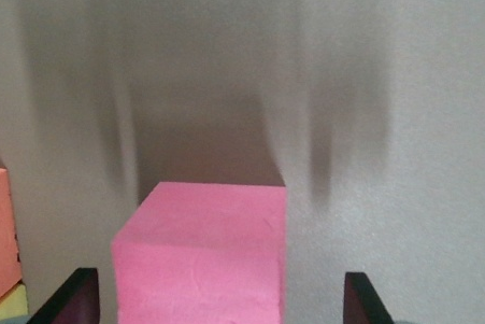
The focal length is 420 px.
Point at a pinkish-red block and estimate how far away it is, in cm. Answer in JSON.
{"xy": [200, 250], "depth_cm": 13.6}
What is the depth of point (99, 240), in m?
0.208
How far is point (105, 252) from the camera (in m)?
0.209
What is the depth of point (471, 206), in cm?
18.2
